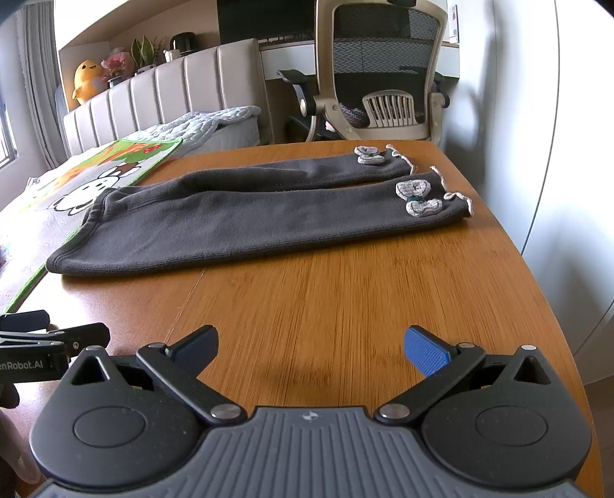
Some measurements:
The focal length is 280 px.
Input: I'm trying to figure out if the spot at [475, 171] or the spot at [80, 231] is closer to the camera. Which?
Output: the spot at [80, 231]
Input: Which of the spot at [362, 53] or the spot at [145, 128] is the shorter distance from the camera?
Output: the spot at [362, 53]
Input: Next: depth of the spot at [329, 63] minus depth of the spot at [395, 442]. Report lengths in centimeters.
Output: 64.4 cm
Input: what is distance between the spot at [131, 67] and the spot at [329, 63]
Report lengths in centimeters.
Output: 153.2 cm
Input: Compute the depth of the spot at [131, 67] in camera coordinates. Report lengths in centimeters.
Output: 128.8 cm
Input: How far off is the spot at [145, 128] from the spot at [362, 53] in centimeters?
Output: 120.1 cm
Input: From the spot at [80, 231], how far is the spot at [395, 442] in centimeters?
Output: 40.6 cm
